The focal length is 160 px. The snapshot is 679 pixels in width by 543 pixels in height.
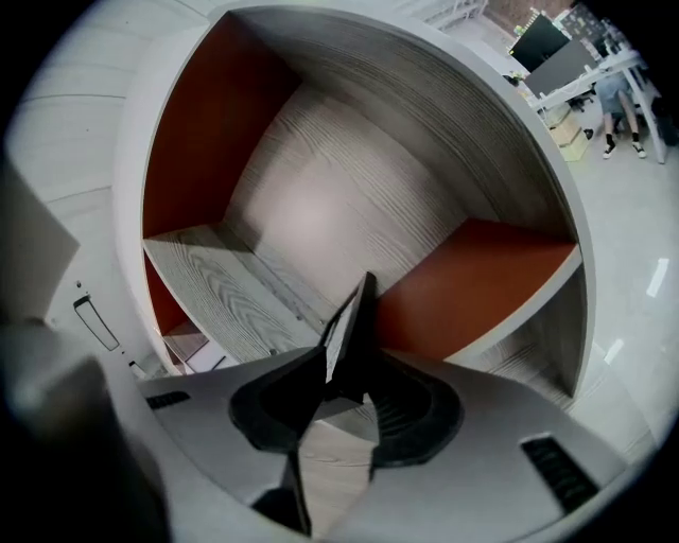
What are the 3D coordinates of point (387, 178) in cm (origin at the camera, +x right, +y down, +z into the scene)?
(4.8, -9.7, 15.4)

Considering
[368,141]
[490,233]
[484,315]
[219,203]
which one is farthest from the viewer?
[219,203]

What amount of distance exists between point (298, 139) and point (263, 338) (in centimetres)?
23.4

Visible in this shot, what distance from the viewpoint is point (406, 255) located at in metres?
0.18

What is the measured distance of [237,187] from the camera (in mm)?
196

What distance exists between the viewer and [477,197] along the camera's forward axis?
107 mm

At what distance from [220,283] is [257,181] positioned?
0.463 ft

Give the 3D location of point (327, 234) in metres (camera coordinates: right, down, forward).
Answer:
(-0.019, -0.043, 0.192)

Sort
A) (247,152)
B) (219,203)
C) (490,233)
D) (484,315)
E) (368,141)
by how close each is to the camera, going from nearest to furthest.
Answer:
(484,315), (490,233), (368,141), (247,152), (219,203)

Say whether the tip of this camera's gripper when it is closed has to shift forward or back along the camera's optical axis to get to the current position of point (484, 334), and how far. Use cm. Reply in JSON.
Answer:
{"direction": "back", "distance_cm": 4.5}

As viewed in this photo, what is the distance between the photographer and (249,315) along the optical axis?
0.549ft

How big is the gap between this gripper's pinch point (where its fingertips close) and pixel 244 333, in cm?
10.7

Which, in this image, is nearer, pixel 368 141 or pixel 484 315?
pixel 484 315

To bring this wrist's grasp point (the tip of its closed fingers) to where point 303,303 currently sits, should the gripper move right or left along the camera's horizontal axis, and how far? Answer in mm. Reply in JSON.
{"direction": "left", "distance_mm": 51}

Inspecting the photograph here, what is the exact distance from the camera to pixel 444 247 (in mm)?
155

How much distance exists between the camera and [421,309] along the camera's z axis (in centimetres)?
12.0

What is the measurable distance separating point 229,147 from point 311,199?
12.2 centimetres

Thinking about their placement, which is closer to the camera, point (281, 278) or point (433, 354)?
point (433, 354)

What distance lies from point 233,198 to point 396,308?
10.50 inches

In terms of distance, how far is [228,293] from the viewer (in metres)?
0.17

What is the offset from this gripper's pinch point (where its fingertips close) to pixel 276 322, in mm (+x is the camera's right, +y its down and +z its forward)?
(-75, 13, 80)

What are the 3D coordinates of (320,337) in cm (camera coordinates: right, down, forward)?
(-3.0, 9.4, 21.2)

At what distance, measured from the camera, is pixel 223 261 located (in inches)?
7.29

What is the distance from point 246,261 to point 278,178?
12.4 cm

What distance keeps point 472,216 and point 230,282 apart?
0.29 meters

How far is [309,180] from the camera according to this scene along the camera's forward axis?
17.3cm
